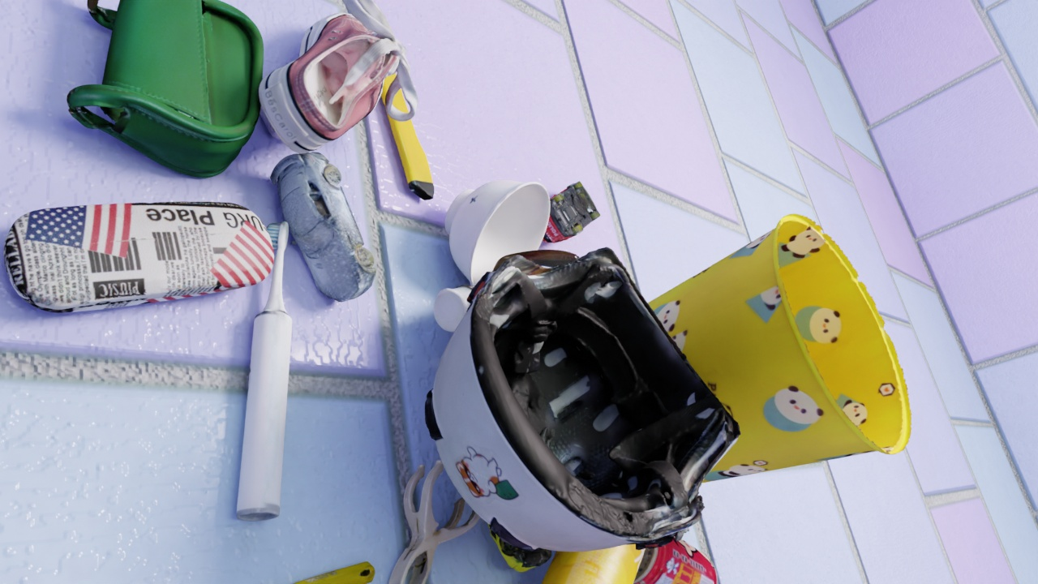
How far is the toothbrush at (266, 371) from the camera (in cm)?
51.7
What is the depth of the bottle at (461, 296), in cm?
68.3
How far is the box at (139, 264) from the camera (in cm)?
48.1
